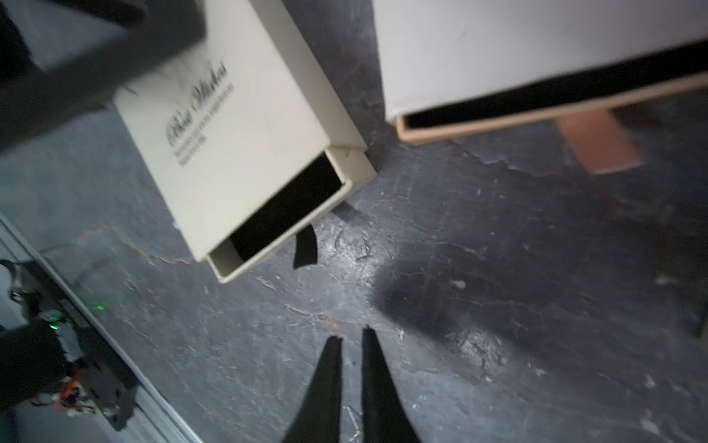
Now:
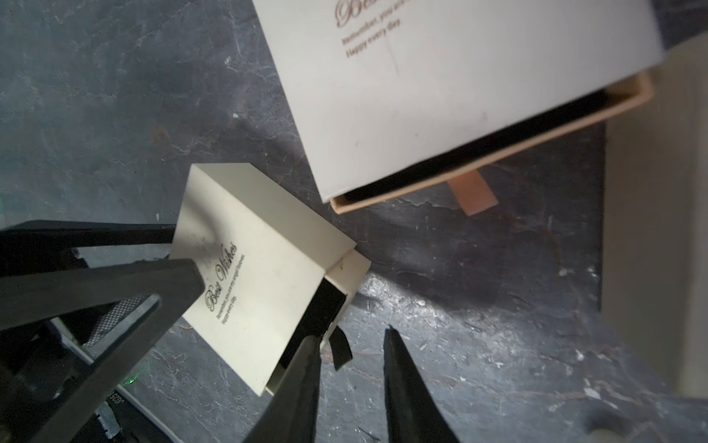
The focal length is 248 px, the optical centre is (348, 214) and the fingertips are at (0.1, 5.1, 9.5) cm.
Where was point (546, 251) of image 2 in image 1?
[648, 250]
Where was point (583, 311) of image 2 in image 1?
[674, 332]
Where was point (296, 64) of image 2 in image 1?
out of view
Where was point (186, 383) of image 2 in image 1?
[160, 321]
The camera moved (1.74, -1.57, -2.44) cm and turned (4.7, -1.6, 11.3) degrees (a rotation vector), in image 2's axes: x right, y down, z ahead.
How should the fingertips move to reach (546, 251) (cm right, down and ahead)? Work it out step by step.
Match in image 1: (648, 250)
Lens distortion: small
With the camera's turn undone = (648, 250) rotated by (-4.7, 1.6, -11.3) degrees = (671, 209)
Parallax in x = 671 − 546 = 125 px
Pixels from centre = 671 − 348 = 323 px
Depth = (focal length × move right − pixels from centre × move ahead) ÷ parallax = (248 × 1.74 − 323 × (-2.44)) ÷ 125 = (431.52 − (-788.12)) ÷ 125 = 1219.64 ÷ 125 = 9.8 cm
Right of the camera = (x − centre x) × depth ÷ focal length = (546 − 348) × 9.8 ÷ 248 = 7.8 cm
Down from the camera = (y − centre y) × depth ÷ focal length = (251 − 214) × 9.8 ÷ 248 = 1.5 cm
From the fingertips = (right, down, depth) − fingertips = (7.8, 1.5, 9.8) − (0.1, 5.1, 9.5) = (7.7, -3.6, 0.3) cm
Between the fingers? no
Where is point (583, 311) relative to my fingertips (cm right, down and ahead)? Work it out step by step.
Match in image 1: (674, 332)
Lens distortion: small
With the camera's turn undone = (674, 332) rotated by (-4.7, 1.6, -11.3) degrees = (726, 290)
Parallax in x = 726 − 583 = 143 px
Pixels from centre = 726 − 348 = 378 px
Depth = (focal length × move right − pixels from centre × move ahead) ÷ parallax = (248 × 1.74 − 378 × (-2.44)) ÷ 143 = (431.52 − (-922.32)) ÷ 143 = 1353.84 ÷ 143 = 9.5 cm
Right of the camera ≈ 9.1 cm
Down from the camera ≈ 3.5 cm
From the fingertips = (right, down, depth) − fingertips = (9.1, 3.5, 9.5) − (0.1, 5.1, 9.5) = (9.0, -1.6, 0.0) cm
Between the fingers? no
